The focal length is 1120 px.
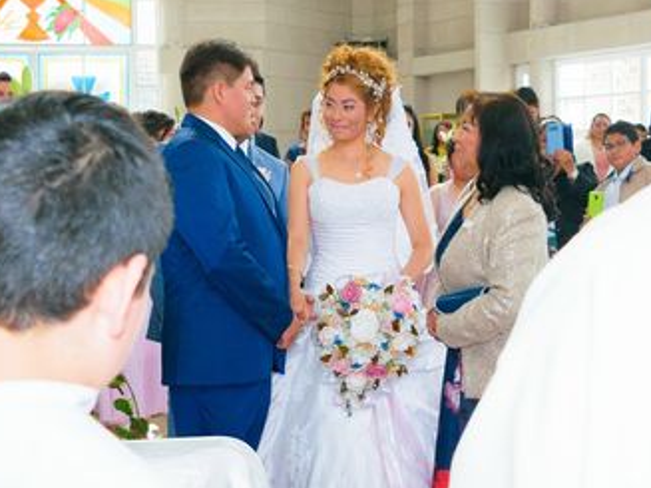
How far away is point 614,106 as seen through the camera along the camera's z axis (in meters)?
14.5

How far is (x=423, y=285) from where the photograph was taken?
450 cm

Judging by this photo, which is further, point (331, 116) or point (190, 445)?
point (331, 116)

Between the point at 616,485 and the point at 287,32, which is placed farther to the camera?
the point at 287,32

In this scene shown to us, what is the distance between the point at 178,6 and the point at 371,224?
478 inches

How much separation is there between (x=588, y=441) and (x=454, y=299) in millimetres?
2382

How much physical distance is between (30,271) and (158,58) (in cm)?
1513

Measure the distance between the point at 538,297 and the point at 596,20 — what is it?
13521mm

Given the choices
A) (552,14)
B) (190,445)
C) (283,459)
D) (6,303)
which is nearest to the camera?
(6,303)

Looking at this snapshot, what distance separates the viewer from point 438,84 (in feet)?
54.6

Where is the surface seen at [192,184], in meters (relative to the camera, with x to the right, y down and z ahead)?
(-0.43, -0.20, 3.68)

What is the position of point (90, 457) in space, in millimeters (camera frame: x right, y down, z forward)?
(-221, 200, 1071)

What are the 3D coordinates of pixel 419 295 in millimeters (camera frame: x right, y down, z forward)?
(355, 196, 4256)

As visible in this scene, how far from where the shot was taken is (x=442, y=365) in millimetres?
4276

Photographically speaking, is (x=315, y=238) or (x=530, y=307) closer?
(x=530, y=307)

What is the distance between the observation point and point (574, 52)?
14.5 metres

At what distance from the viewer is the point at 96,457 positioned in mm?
1073

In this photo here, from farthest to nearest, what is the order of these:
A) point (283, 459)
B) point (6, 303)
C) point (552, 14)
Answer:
point (552, 14) > point (283, 459) > point (6, 303)

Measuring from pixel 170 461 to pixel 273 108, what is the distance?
1485 cm

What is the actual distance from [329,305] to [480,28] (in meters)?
12.1

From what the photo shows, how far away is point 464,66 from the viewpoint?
15859 mm

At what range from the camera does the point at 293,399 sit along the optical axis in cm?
423

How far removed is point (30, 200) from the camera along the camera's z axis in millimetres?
1139
